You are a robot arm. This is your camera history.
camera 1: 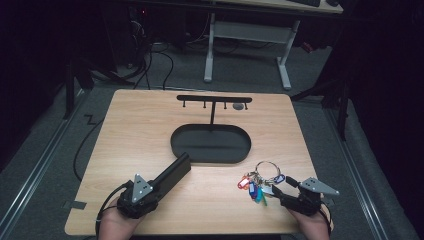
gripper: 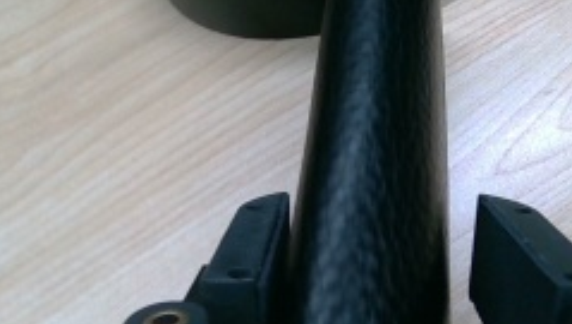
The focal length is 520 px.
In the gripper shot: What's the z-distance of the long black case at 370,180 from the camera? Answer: 82 millimetres.
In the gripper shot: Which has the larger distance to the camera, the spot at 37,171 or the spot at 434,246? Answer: The spot at 37,171.
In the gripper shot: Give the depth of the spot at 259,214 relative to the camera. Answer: 95 millimetres.
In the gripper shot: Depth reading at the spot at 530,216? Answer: 88 millimetres.
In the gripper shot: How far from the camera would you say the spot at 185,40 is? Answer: 250 millimetres.
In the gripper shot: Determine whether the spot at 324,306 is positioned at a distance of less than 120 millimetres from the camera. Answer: Yes.
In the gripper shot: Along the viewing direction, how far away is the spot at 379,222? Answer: 78 millimetres.
